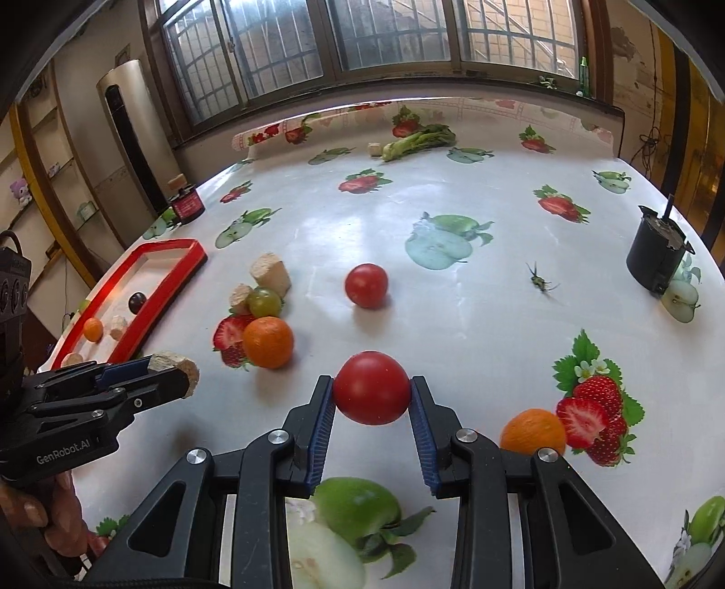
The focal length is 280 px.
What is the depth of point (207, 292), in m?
0.259
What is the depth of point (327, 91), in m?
1.040
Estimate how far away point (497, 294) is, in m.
0.193
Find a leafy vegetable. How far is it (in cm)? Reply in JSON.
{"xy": [419, 141], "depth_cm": 40.8}
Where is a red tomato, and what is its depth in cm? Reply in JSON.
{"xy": [372, 388], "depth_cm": 10.3}
